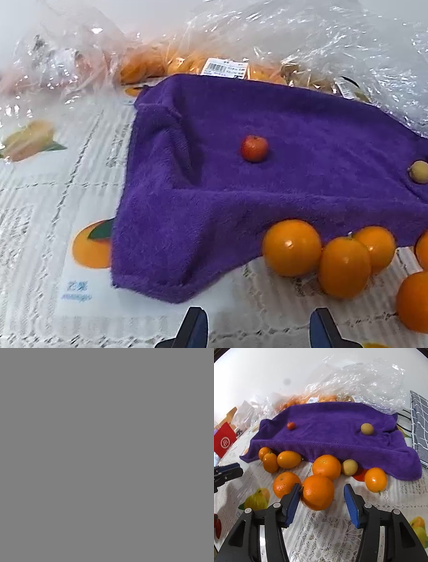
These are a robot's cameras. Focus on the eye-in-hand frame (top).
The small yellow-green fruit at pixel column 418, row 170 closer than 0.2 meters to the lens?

No

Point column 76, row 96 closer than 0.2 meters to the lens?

No

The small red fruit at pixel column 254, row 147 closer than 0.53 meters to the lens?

Yes

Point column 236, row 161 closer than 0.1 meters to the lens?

No

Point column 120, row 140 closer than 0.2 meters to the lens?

No

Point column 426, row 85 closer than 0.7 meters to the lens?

Yes

